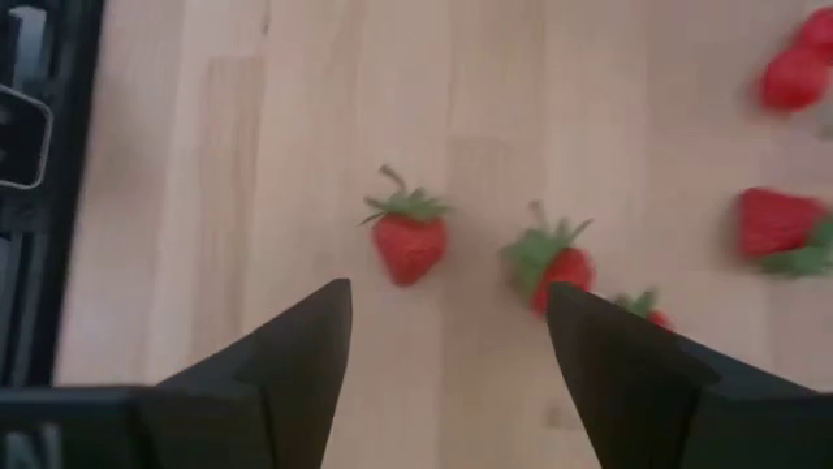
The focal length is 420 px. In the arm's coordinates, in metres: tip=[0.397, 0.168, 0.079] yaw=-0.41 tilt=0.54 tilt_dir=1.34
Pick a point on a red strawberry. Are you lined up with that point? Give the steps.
Red strawberry: pixel (797, 77)
Where the gripper would land: (458, 307)
Offset right in the picture: about 0.146 m
Offset up in the picture: about 0.096 m
Picture right, in the arm's axes = (cos(yaw), sin(yaw)) = (cos(-0.41), sin(-0.41)) = (0.917, -0.399)
Picture up, in the arm's axes = (-sin(yaw), cos(yaw)) = (0.399, 0.917)
Move = offset right * picture right + offset up * picture up = 0.146 * (0.917, -0.399) + 0.096 * (0.399, 0.917) = (0.172, 0.030) m
Target = tip + move = (0.397, 0.168) + (0.172, 0.030) = (0.569, 0.198) m
Distance to move = sqrt(0.172^2 + 0.030^2) = 0.175 m
Lined up (within 0.02 m)? 0.175 >= 0.02, so no
